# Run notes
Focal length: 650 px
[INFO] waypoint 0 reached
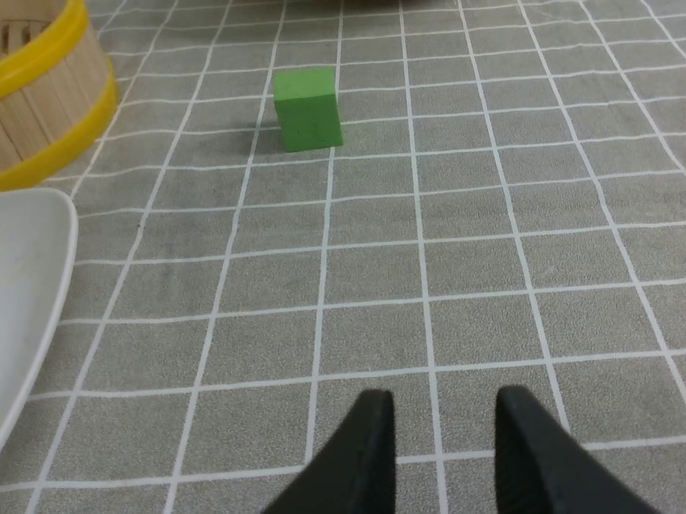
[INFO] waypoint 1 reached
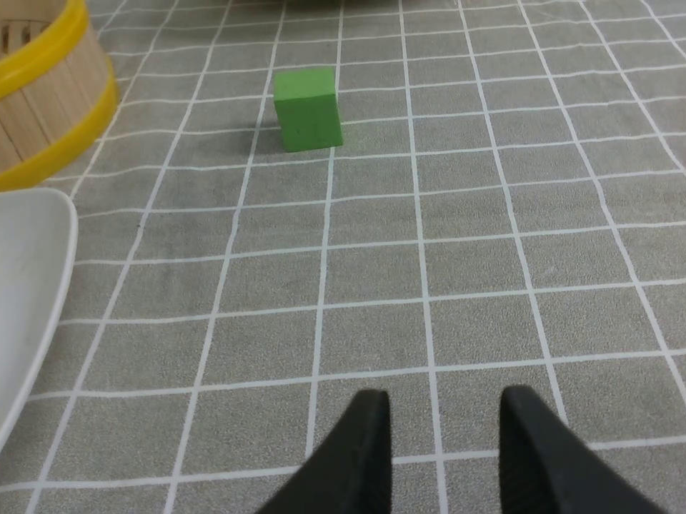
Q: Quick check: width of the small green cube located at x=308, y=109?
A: Approx. 3.3 cm.
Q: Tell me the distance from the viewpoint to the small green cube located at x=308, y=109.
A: Approx. 35.3 cm.
